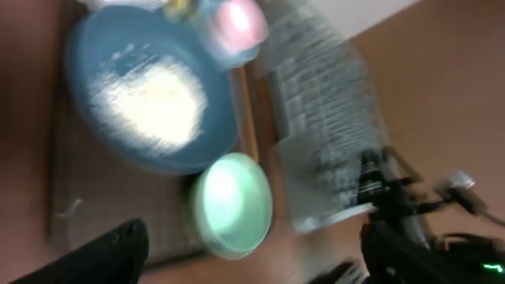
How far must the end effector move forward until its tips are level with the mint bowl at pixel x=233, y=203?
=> Roughly 22.0 cm
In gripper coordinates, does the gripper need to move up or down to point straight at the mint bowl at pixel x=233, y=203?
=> Down
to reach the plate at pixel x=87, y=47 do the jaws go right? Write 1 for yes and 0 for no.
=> 0
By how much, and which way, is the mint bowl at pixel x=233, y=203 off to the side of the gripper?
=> 3.1 cm left
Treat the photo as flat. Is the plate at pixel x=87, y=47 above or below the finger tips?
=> Above
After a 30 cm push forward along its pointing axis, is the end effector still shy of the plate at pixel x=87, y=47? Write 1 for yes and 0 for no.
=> 0
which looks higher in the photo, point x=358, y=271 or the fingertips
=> The fingertips
